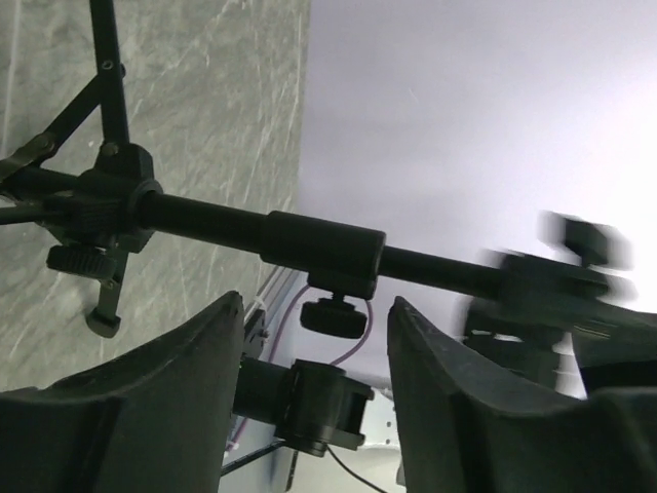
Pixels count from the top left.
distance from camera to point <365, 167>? approximately 25 inches
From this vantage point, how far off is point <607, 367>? approximately 11 inches
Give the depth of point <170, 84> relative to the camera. approximately 11 inches
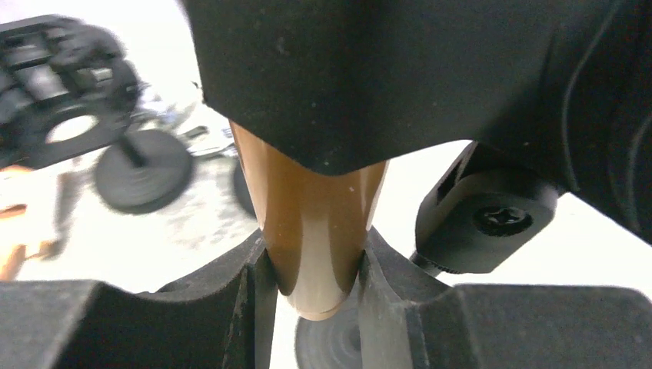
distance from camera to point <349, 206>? approximately 3 inches
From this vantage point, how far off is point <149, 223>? approximately 14 inches
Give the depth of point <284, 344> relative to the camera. approximately 12 inches
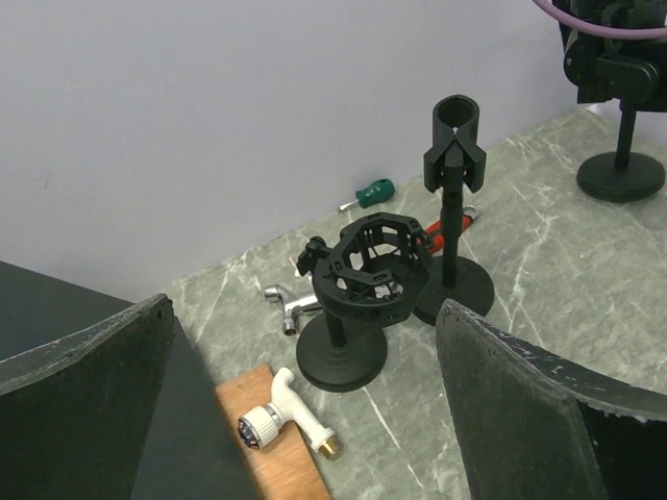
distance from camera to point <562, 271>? approximately 23 inches
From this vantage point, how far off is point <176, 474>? approximately 14 inches
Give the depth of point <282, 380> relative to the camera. approximately 19 inches
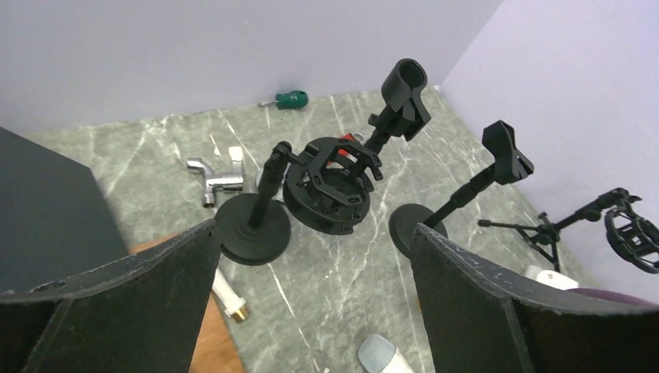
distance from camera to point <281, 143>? approximately 14 inches
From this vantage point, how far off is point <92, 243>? approximately 13 inches
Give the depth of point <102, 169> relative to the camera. approximately 18 inches
